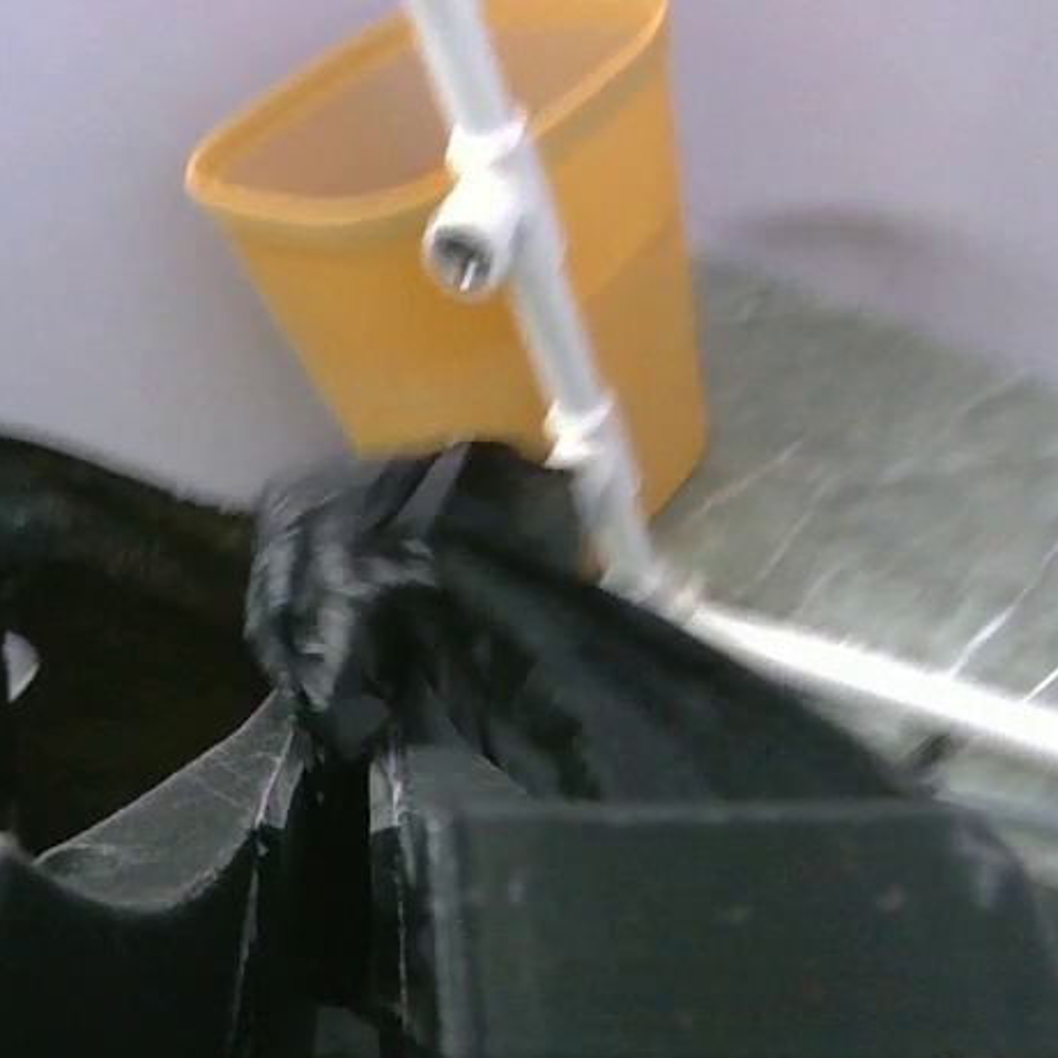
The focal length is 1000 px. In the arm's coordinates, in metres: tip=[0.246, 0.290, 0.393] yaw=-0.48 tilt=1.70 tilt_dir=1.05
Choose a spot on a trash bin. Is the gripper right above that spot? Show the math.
Trash bin: at (396, 389)
Going straight down, the gripper lands: below the image
Error right in the image ≈ -0.068 m
Error up in the image ≈ 0.390 m
Image right, in the arm's axes = (cos(yaw), sin(yaw)) = (cos(-0.48), sin(-0.48)) = (0.887, -0.462)
Image up, in the arm's axes = (-sin(yaw), cos(yaw)) = (0.462, 0.887)
Move = error right × image right + error up × image up = -0.068 × (0.887, -0.462) + 0.390 × (0.462, 0.887) = (0.120, 0.377) m
Goal = tip + move = (0.246, 0.290) + (0.120, 0.377) = (0.366, 0.667) m
Length of the move = √(0.120² + 0.377²) = 0.396 m
Lined up (within 0.02 m)? 0.396 ≥ 0.02, so no
